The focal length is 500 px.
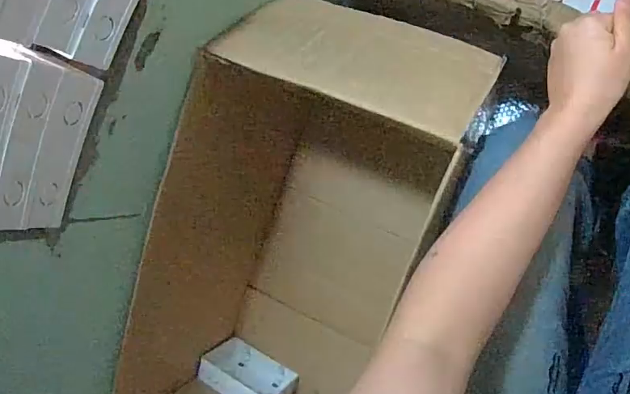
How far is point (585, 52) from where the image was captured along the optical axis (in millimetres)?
346

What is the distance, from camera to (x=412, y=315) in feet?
1.031

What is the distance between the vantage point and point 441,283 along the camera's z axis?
0.314m

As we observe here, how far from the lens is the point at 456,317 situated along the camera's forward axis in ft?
1.012

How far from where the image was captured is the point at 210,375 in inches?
28.84

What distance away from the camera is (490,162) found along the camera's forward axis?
416 mm
